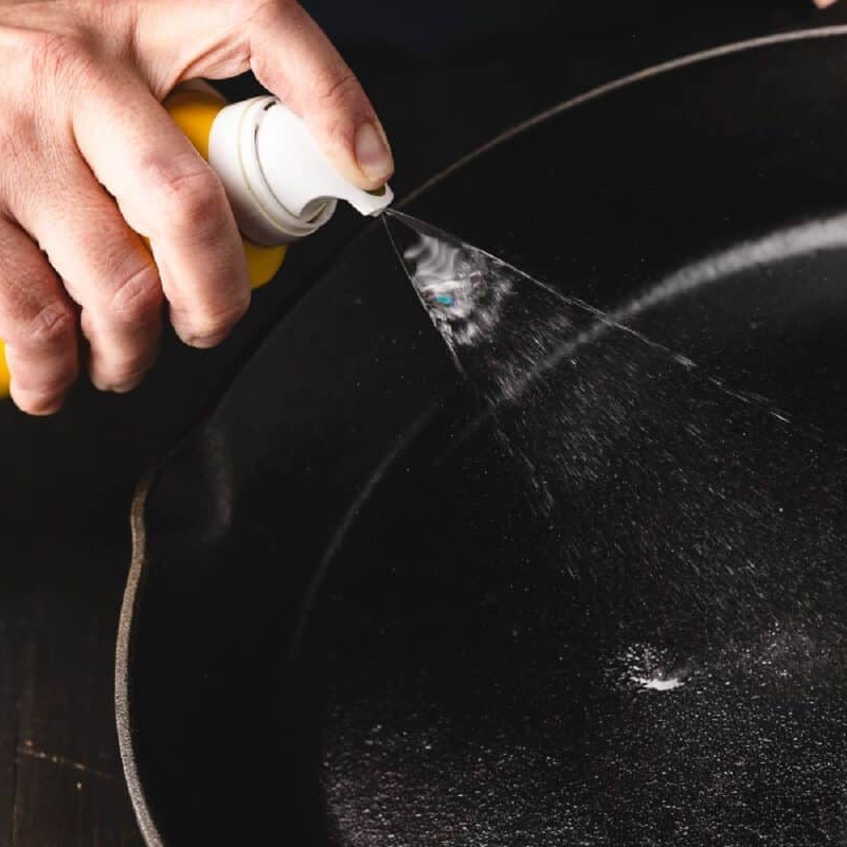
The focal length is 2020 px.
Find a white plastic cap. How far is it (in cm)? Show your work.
Pixel: (280, 173)
Endpoints: (213, 120), (371, 215)
Size in the image = √((371 - 213)² + (215 - 120)²) = 184 px
Physical size ≈ 4.6 cm
Distance from the camera = focal length · physical size / size in the image = 2020 · 4.6 / 184 = 50.5 cm
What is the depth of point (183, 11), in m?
0.526
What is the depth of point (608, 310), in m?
0.613
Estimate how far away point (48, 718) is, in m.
0.570
